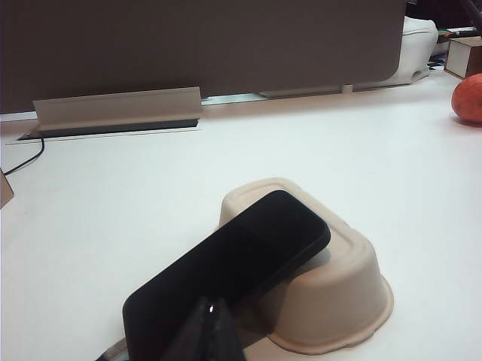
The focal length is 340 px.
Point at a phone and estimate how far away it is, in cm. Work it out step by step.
Pixel: (254, 251)
Endpoints: (127, 346), (310, 210)
Span in the image = √((310 - 127)² + (346 - 210)²) = 228 px
Real span ≈ 16.6 cm
Distance from the camera = focal length × real span / span in the image = 340 × 16.6 / 228 = 24.8 cm
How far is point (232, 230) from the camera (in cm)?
28.2
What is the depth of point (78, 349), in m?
0.265
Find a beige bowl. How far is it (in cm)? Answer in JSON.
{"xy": [335, 301], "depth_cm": 24.5}
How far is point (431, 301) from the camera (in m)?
0.278
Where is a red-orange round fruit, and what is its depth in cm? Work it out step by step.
Pixel: (468, 93)
Endpoints: (466, 78), (466, 120)
Span in the image = 120 - 78 = 42 px
Real span ≈ 7.1 cm
Distance from the camera = focal length × real span / span in the image = 340 × 7.1 / 42 = 57.5 cm
